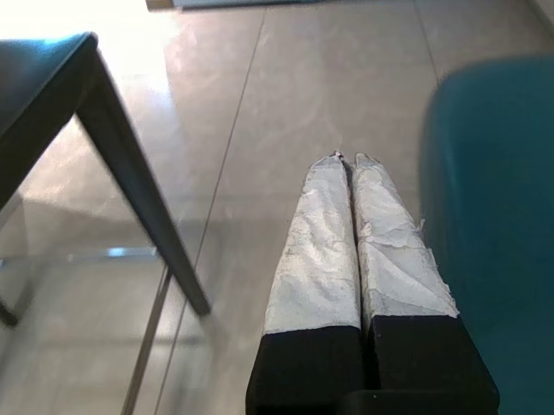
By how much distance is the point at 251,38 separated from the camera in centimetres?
172.6

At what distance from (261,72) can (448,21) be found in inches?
28.21

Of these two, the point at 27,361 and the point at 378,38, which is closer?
the point at 27,361

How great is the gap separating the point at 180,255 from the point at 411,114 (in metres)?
0.821

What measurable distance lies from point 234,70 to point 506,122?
138.5 centimetres

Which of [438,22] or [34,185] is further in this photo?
[438,22]

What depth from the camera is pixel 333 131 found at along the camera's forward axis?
1.270 metres

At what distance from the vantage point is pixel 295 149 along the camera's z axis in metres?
1.236

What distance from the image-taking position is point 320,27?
67.34 inches

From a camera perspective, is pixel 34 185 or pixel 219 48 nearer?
pixel 34 185

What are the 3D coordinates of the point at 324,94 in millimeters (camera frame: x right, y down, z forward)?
(149, -350, 1405)

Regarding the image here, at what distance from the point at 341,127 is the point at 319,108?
114mm

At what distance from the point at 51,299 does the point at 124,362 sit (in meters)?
0.241

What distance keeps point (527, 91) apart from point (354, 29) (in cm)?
151.4

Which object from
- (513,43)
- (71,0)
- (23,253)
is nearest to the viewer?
(23,253)

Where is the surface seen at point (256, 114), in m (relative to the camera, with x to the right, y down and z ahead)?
(-0.060, -0.281, 1.379)

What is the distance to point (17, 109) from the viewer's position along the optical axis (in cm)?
41.9

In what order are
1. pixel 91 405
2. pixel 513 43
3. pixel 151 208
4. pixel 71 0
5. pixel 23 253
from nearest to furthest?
1. pixel 151 208
2. pixel 91 405
3. pixel 23 253
4. pixel 513 43
5. pixel 71 0

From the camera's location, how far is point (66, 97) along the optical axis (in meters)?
0.481

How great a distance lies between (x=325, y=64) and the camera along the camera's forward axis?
1.523 meters

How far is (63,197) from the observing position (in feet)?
3.967

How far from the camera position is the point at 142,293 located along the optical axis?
3.183 ft

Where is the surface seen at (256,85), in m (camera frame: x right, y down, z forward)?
(-0.065, -0.396, 1.486)
